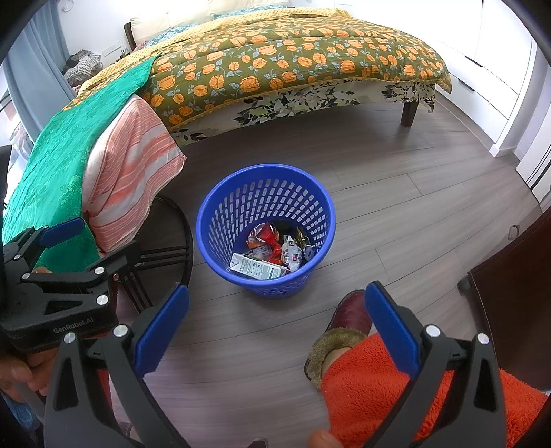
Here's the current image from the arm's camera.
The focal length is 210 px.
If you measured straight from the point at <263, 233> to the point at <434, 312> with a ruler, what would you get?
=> 559 mm
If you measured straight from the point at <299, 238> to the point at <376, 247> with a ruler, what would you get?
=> 250 mm
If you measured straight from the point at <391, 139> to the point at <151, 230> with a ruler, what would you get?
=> 1077 mm
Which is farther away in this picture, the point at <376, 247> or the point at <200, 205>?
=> the point at <200, 205>
